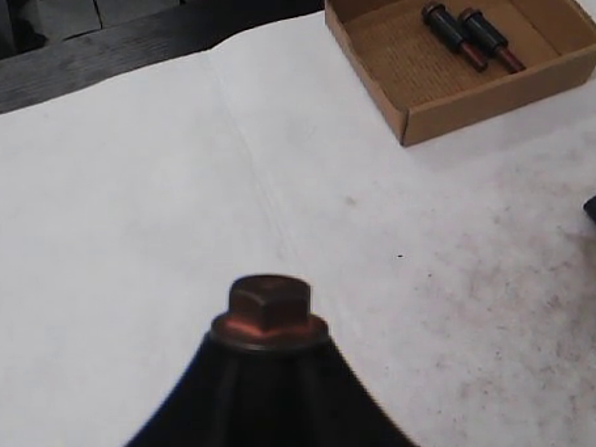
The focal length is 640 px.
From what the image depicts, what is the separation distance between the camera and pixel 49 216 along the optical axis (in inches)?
18.38

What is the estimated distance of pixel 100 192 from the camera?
18.71 inches

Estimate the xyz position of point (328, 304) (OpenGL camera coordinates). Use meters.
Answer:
(0.019, -0.052, -0.418)

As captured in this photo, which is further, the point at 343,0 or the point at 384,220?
the point at 343,0

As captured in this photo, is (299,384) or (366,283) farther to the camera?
(366,283)

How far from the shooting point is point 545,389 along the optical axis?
386 millimetres

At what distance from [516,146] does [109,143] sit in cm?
30.6

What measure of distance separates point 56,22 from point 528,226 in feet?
4.935

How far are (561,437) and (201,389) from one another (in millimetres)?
335

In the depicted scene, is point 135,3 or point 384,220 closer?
point 384,220

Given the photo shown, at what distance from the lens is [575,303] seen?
16.21 inches

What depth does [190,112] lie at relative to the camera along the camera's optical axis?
1.673 ft

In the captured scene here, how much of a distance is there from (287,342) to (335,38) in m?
0.463

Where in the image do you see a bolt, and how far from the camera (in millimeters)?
(267, 303), 107 millimeters

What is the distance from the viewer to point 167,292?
16.90 inches

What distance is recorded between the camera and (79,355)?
410 mm

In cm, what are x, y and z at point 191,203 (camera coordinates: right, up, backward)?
(-7.7, 1.4, -46.5)

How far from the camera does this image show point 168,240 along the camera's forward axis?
45.1 cm

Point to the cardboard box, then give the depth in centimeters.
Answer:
(490, 102), 47.0 centimeters
